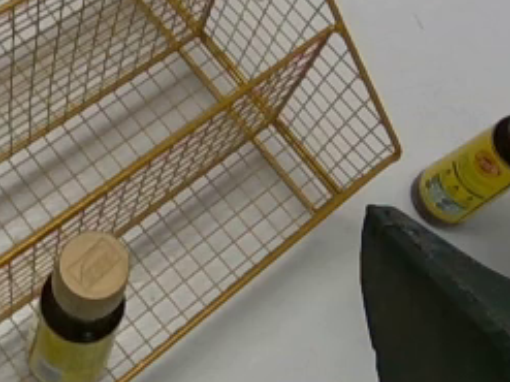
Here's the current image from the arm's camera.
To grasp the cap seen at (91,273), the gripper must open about 3 centimetres.
